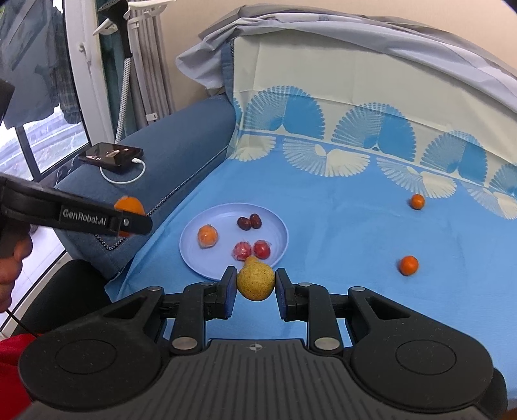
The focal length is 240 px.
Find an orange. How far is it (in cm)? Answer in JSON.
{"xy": [408, 266], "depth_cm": 36.2}
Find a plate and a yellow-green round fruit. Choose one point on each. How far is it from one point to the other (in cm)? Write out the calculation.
Plate: at (209, 263), depth ≈ 42.3 cm
Yellow-green round fruit: at (255, 277), depth ≈ 12.8 cm
Difference in the image plane ≈ 9.9 cm
Depth difference = 42.3 − 12.8 = 29.5 cm
Total distance = √(difference in the image plane² + depth difference²) = √(9.9² + 29.5²) = 31.1 cm
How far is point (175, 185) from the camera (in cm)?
54.7
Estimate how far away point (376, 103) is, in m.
0.614
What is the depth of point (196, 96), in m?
1.048
